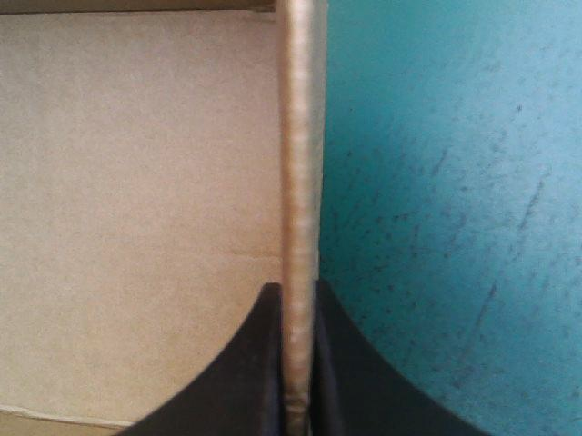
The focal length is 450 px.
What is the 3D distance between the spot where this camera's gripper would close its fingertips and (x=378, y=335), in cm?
13.0

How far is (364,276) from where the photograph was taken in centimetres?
24.5

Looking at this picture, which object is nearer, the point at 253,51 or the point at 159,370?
the point at 253,51

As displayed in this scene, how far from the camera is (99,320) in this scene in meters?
0.19

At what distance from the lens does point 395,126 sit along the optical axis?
0.821 feet

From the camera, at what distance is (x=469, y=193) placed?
22.9cm

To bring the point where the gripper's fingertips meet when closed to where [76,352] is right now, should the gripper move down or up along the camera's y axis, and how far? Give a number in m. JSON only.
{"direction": "down", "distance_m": 0.036}

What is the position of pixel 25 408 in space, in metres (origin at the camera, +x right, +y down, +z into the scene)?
(-0.122, 0.097, 0.208)

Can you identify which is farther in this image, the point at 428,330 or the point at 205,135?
the point at 428,330

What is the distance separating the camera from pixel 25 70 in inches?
6.94

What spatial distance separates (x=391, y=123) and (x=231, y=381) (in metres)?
0.20

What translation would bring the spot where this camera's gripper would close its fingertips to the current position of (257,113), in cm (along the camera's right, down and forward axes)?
(-1.3, -6.4, 4.6)

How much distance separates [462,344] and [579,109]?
12.6cm

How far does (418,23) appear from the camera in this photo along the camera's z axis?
0.25 meters

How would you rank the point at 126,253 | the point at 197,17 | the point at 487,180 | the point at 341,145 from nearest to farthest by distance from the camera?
1. the point at 197,17
2. the point at 126,253
3. the point at 487,180
4. the point at 341,145

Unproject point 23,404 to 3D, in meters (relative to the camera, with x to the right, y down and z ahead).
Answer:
(-0.123, 0.095, 0.208)

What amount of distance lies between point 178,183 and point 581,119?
188 millimetres

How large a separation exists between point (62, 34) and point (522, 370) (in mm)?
242

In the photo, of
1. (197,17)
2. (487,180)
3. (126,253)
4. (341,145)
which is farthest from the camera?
(341,145)

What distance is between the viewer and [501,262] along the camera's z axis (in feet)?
0.72

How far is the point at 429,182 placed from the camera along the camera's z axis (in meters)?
0.24

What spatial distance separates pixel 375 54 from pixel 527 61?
3.11 inches

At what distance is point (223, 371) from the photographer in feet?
0.25

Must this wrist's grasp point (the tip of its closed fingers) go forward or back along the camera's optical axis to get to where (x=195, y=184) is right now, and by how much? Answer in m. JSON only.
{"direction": "forward", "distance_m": 0.054}

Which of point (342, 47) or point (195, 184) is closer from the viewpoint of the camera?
point (195, 184)

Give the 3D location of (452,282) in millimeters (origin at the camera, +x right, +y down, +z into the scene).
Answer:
(81, 43, 227)

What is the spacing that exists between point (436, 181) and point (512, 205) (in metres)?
0.04
